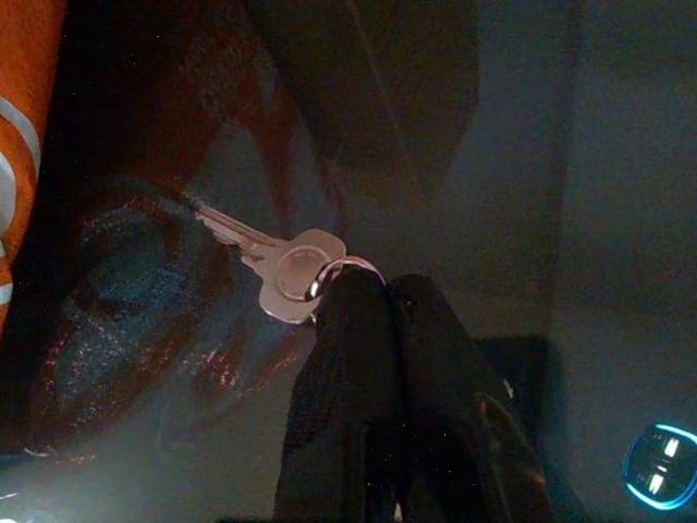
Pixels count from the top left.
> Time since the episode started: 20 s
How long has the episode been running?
20 seconds
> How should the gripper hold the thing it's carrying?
Firmly, by its ring.
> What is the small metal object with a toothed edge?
It is a key.
> For the log: distance between the spot seen at 21,130 and the silver key seen at 285,270? Answer in a sentence.
The direct distance between the spot seen at 21,130 and the silver key seen at 285,270 works out to 0.117 m.
> dist point 307,386 to point 380,371? Answer in a sentence.
The estimated distance from point 380,371 to point 307,386 is 0.011 m.
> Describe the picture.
A dark gripper holds a silver key by its ring in a dim scene, with something orange and white at the left edge and a glowing round light at the lower right.
